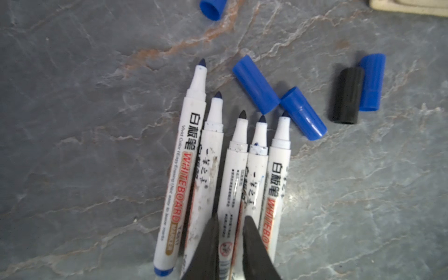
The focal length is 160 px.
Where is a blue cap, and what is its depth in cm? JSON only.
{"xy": [257, 86], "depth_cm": 9.7}
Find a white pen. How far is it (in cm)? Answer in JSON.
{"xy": [204, 189], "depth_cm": 9.6}
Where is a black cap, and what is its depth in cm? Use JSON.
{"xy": [350, 81], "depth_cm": 10.3}
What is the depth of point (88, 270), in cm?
10.2
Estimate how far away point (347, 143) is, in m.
0.117
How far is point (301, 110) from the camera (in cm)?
10.0
